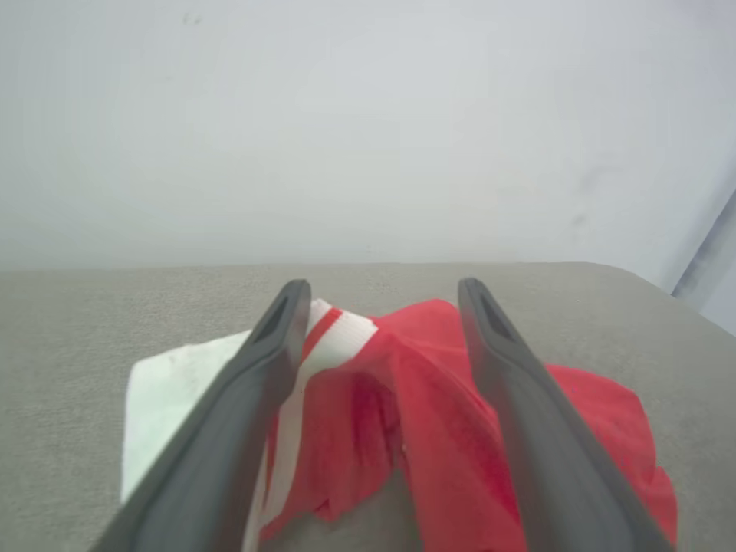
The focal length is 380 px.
Need the farther of pixel (239, 174) and pixel (98, 491) from the camera.
It's pixel (239, 174).
Looking at this photo, is pixel (535, 52) or pixel (172, 283) farther from where the picture was taken?
Pixel (535, 52) is further away.
Give me the range from the camera to pixel (294, 261). (in centimeters)
63.0 centimetres or so.
Camera-to-pixel (192, 268) range, in centimeters?
Around 43.1 centimetres.
Quick one: depth of pixel (356, 65), in centimeters?
Roughly 50.8 centimetres from the viewpoint.
Please compute the straight-line distance between pixel (192, 268) and pixel (98, 491). (in centimeters)
It's about 25.8 centimetres.
Give the 3D distance separating pixel (172, 283) and pixel (294, 261). (in centimeters)
24.7 centimetres or so.
